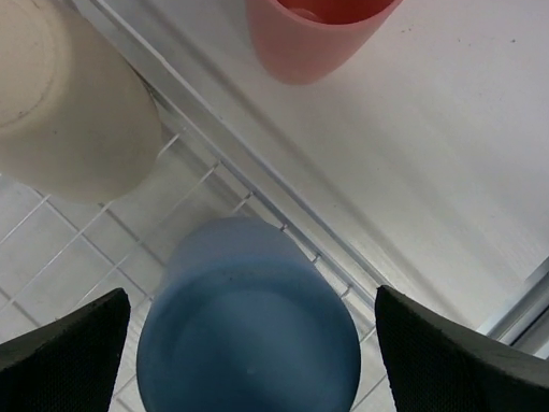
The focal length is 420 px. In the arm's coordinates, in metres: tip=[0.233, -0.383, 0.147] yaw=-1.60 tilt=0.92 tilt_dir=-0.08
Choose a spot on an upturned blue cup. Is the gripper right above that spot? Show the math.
Upturned blue cup: at (247, 350)
Where the gripper would land: (248, 296)
Offset right in the image ≈ -0.002 m
Offset up in the image ≈ -0.010 m
Image right, in the arm's axes = (cos(yaw), sin(yaw)) = (cos(-1.60), sin(-1.60)) = (-0.029, -1.000)
Image up, in the arm's axes = (-sin(yaw), cos(yaw)) = (1.000, -0.029)
Move = offset right × image right + offset up × image up = -0.002 × (-0.029, -1.000) + (-0.010) × (1.000, -0.029) = (-0.010, 0.002) m
Goal = tip + move = (0.233, -0.383) + (-0.010, 0.002) = (0.223, -0.381) m
Distance to move = √((-0.010)² + 0.002²) = 0.010 m
Lined up (within 0.02 m)? 0.010 < 0.02, so yes
